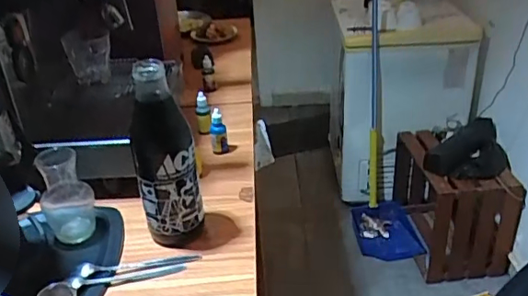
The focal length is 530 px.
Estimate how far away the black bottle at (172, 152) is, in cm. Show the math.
Edge pixels: (148, 58), (179, 246)
True size: about 26.6 cm
Apparent size = sqrt((179 - 148)^2 + (246 - 58)^2) = 191 px
Depth = focal length * true size / apparent size = 530 * 26.6 / 191 = 73.8 cm
